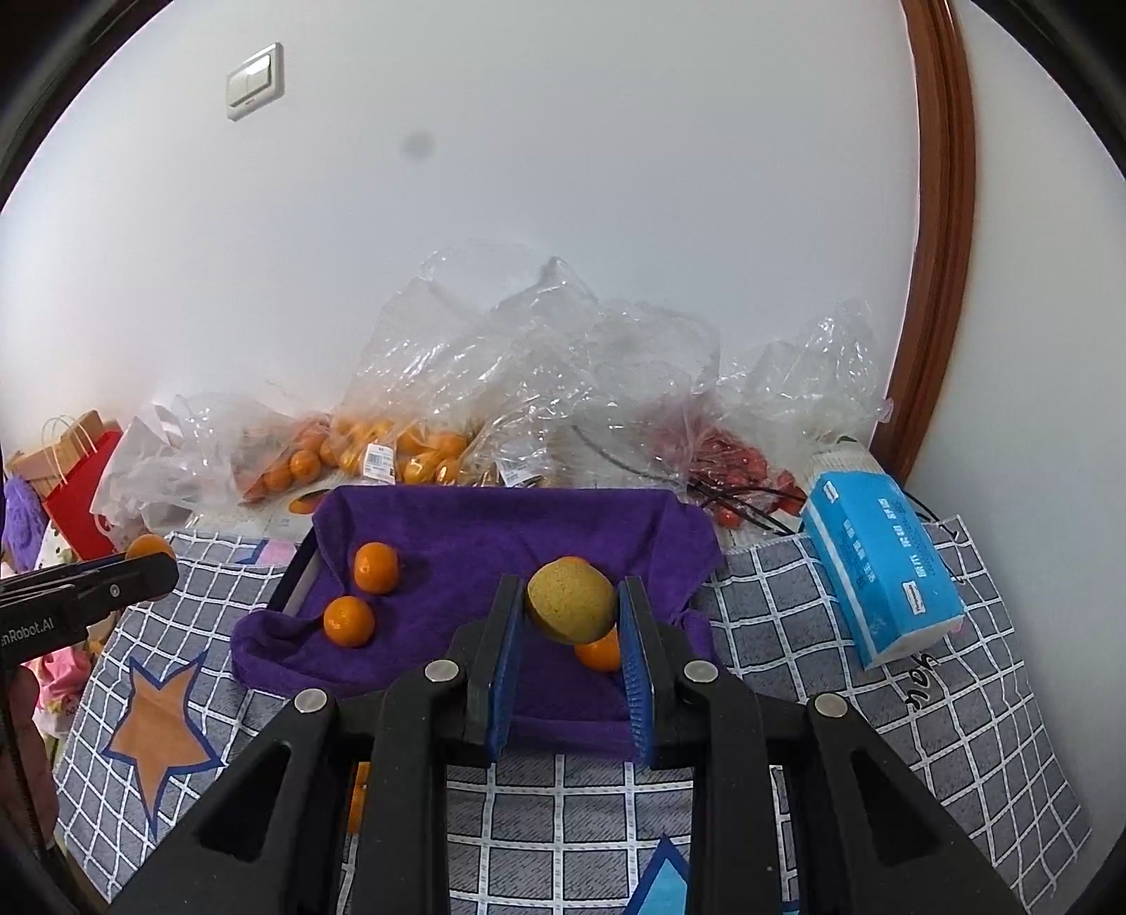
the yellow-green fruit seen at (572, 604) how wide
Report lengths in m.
0.025 m wide.

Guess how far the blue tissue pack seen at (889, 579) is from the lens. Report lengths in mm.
It's roughly 236 mm from the lens.

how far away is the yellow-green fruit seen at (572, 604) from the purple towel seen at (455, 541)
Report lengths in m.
approx 0.282 m

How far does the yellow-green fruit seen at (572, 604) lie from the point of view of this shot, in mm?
About 110 mm from the camera.

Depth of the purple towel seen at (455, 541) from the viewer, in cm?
Around 37.2 cm.

